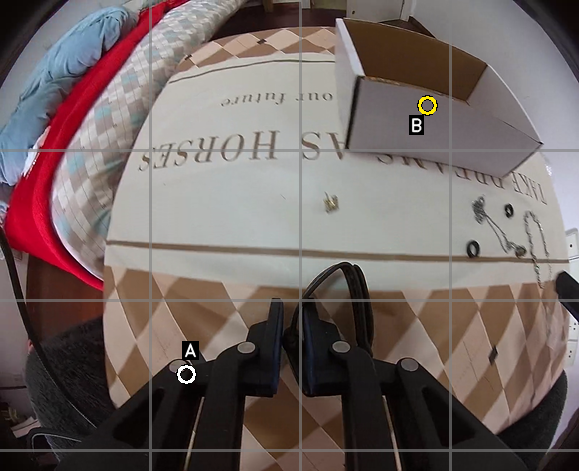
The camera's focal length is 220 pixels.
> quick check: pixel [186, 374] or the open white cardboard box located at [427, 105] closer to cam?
pixel [186, 374]
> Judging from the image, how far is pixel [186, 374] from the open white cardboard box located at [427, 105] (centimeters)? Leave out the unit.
18.6
